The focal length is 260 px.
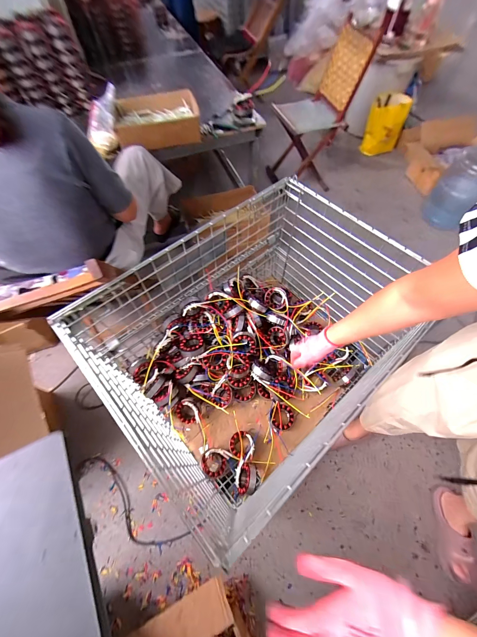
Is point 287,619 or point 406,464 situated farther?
point 406,464

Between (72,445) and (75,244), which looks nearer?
(75,244)

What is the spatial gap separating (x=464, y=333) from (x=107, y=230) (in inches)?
36.27

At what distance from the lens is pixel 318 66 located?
200.9cm

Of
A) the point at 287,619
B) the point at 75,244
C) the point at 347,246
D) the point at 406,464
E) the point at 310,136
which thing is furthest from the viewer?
the point at 310,136

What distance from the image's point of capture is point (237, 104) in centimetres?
110.5

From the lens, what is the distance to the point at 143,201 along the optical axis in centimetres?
94.3

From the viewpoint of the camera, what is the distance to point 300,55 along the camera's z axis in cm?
198.4

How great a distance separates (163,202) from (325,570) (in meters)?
1.16

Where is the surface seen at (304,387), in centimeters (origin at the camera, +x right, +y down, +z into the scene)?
(24.3, 25.1, 95.9)

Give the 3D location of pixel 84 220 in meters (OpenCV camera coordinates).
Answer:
(-0.401, -0.255, 0.682)

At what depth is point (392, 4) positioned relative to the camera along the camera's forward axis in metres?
1.46

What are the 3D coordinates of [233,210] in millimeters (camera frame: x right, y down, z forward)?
(-15, -320, 777)

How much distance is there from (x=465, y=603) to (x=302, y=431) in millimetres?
647

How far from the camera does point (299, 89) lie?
2.19 m

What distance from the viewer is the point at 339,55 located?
1.28 metres

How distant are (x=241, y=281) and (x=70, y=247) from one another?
57.0cm

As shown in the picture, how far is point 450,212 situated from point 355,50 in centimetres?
93.1

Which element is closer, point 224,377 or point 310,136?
point 224,377

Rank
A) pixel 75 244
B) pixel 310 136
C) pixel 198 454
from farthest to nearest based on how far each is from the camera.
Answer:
pixel 310 136, pixel 198 454, pixel 75 244

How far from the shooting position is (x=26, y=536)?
0.28 m

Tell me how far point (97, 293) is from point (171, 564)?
2.969 ft

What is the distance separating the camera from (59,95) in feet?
3.65
